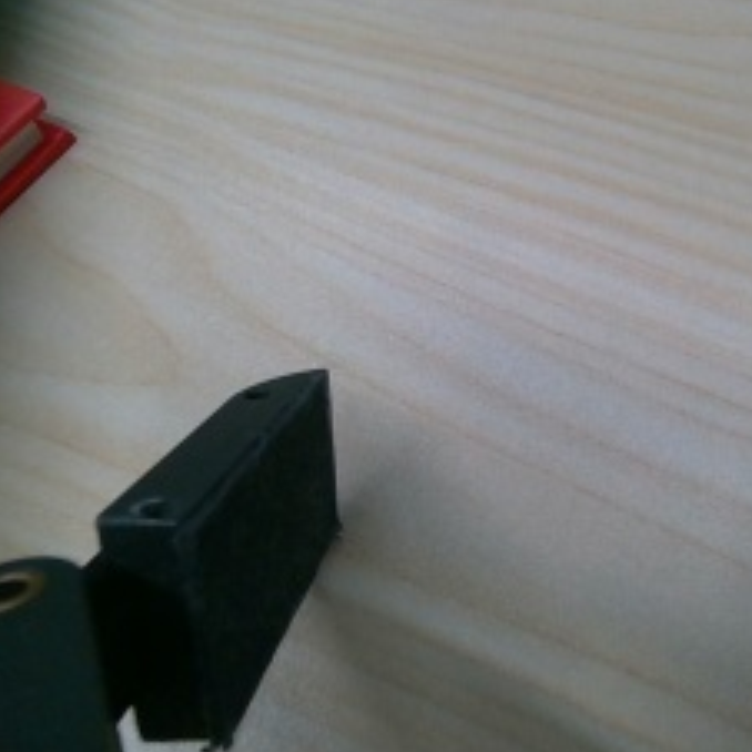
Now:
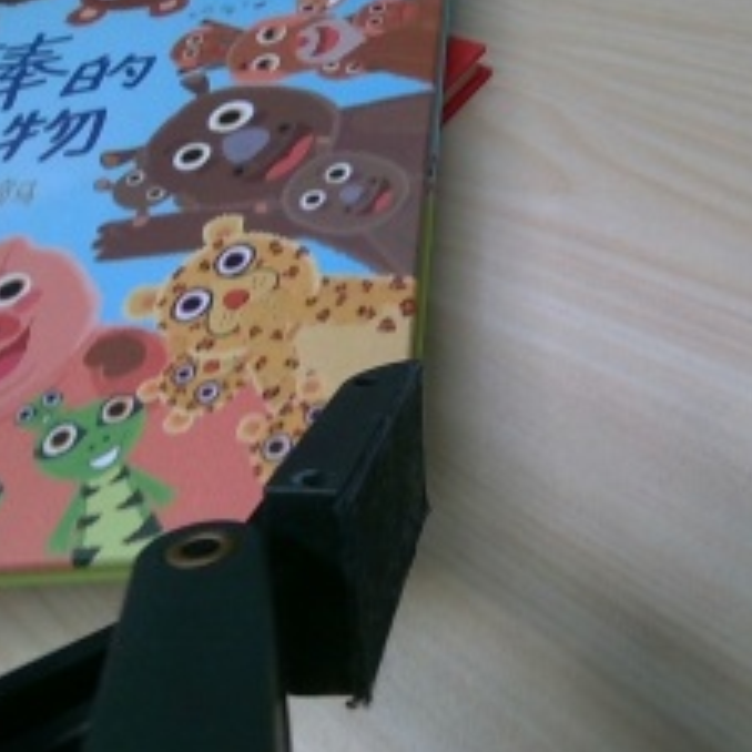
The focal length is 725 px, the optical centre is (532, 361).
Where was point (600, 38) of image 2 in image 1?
[268, 73]
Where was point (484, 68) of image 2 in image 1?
[61, 130]
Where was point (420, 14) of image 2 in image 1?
out of view
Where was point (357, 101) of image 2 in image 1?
out of view
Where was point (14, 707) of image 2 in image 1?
on the gripper
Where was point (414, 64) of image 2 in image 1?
out of view
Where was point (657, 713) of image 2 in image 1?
out of view
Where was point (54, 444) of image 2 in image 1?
out of view
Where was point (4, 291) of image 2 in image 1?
out of view
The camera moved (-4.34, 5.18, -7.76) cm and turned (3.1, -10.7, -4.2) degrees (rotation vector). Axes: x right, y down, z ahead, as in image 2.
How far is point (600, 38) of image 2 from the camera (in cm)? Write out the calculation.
Same point in image 1: (268, 73)
Lens distortion: small
With the camera's turn undone = (268, 73) rotated by (-3.1, 10.7, 4.2) degrees = (435, 117)
Shift in x = 435 - 600 = -165 px
Pixels from centre = 435 - 532 = -97 px
Depth = (focal length * move right - pixels from centre * move ahead) / shift = (725 * (-4.34) - (-97) * (-7.76)) / (-165) = (-3146.5 - 752.72) / (-165) = -3899.22 / (-165) = 23.6 cm
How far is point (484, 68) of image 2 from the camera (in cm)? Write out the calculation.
Same point in image 1: (61, 130)
Lens distortion: small
With the camera's turn undone = (61, 130) rotated by (-3.1, 10.7, 4.2) degrees = (254, 166)
Shift in x = 254 - 484 = -230 px
Pixels from centre = 254 - 532 = -278 px
Depth = (focal length * move right - pixels from centre * move ahead) / shift = (725 * (-4.34) - (-278) * (-7.76)) / (-230) = (-3146.5 - 2157.28) / (-230) = -5303.78 / (-230) = 23.1 cm
